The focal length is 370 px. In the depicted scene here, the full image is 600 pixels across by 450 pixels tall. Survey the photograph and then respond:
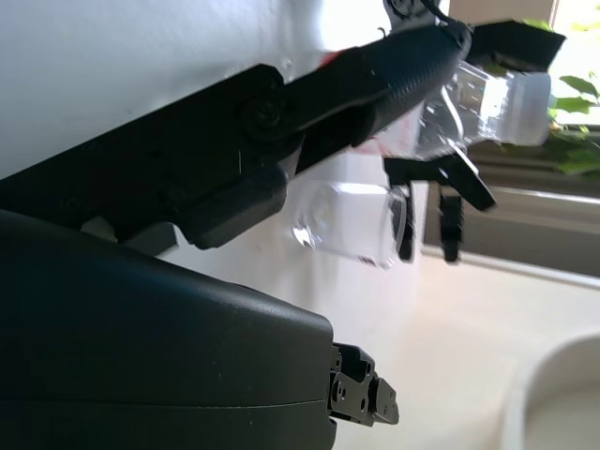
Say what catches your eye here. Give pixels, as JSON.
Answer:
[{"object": "bottle", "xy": [487, 98]}]

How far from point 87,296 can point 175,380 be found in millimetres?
20

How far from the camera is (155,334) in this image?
57 millimetres

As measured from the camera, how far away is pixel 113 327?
2.06 inches

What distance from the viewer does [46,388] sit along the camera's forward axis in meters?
0.05

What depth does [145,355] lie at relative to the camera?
56 mm

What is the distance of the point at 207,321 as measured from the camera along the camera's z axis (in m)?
0.06

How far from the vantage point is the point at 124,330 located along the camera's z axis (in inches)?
2.10

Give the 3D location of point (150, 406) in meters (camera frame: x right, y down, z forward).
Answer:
(-0.024, 0.028, 0.056)

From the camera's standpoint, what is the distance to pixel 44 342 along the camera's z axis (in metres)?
0.05

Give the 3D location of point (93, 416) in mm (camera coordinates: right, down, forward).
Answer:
(-30, 26, 50)

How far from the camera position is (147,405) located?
5.6 centimetres
